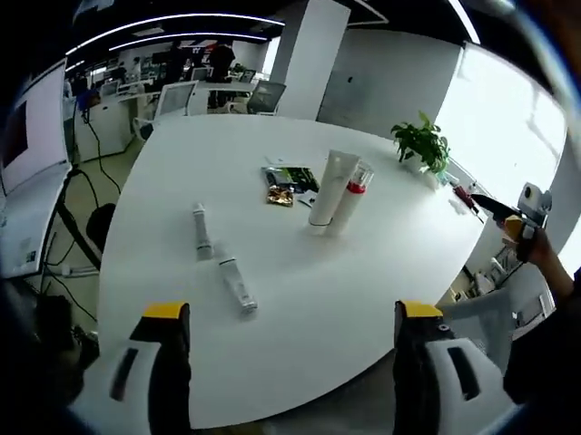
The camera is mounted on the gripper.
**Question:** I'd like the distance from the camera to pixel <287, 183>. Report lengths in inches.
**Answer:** ~20.1in

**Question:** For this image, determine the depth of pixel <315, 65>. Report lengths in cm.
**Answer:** ~220.3cm

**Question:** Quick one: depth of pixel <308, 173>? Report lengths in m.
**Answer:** ~0.576m

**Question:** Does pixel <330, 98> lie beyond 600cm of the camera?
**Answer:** no

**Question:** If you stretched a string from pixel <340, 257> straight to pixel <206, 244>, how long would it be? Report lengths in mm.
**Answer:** ~254mm

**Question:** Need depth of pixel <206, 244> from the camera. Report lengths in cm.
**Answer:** ~28.9cm

